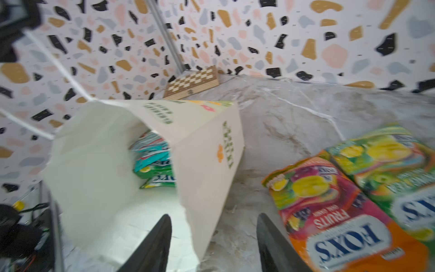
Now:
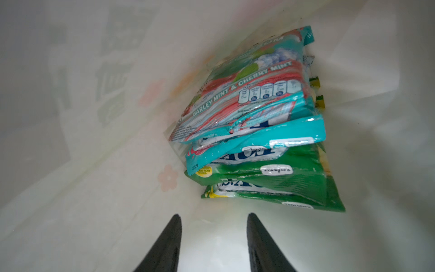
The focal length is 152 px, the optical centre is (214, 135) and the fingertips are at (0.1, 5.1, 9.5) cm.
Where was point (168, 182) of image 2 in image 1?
[121, 172]
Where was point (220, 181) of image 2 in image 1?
[153, 175]
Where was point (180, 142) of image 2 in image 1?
[135, 150]
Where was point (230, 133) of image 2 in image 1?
[162, 149]
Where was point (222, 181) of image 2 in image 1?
[154, 176]
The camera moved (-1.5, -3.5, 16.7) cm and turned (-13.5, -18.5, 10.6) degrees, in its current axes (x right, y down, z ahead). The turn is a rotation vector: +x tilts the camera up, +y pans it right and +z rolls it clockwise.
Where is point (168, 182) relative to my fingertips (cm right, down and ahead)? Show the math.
Same point in image 1: (121, 172)
Lens distortion: small
Without the rotation = (121, 172) rotated by (13.5, 18.5, -10.6) degrees = (185, 143)
Shift in y = 143 − 182 = -39 px
Pixels from centre = 143 − 135 = 8 px
Depth = (focal length × move down − pixels from centre × move ahead) / shift = (152 × (-3.5) − 8 × 16.7) / (-39) = (-532 − 133.6) / (-39) = -665.6 / (-39) = 17.1 cm
Right of the camera ≈ -5.1 cm
Down from the camera ≈ 4.9 cm
From the fingertips = (right, down, depth) − fingertips = (-5.1, 4.9, 17.1) − (0.1, 5.1, 9.5) = (-5.2, -0.2, 7.6) cm
Would the fingertips close on that exact spot? no
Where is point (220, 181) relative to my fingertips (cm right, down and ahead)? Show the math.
Same point in image 1: (153, 175)
Lens distortion: small
Without the rotation = (153, 175) rotated by (13.5, 18.5, -10.6) degrees = (210, 142)
Shift in y = 142 − 181 = -39 px
Pixels from centre = 142 − 135 = 7 px
Depth = (focal length × move down − pixels from centre × move ahead) / shift = (152 × (-3.5) − 7 × 16.7) / (-39) = (-532 − 116.9) / (-39) = -648.9 / (-39) = 16.6 cm
Right of the camera ≈ 0.7 cm
Down from the camera ≈ 4.7 cm
From the fingertips = (right, down, depth) − fingertips = (0.7, 4.7, 16.6) − (0.1, 5.1, 9.5) = (0.6, -0.4, 7.1) cm
Would the fingertips close on that exact spot? no
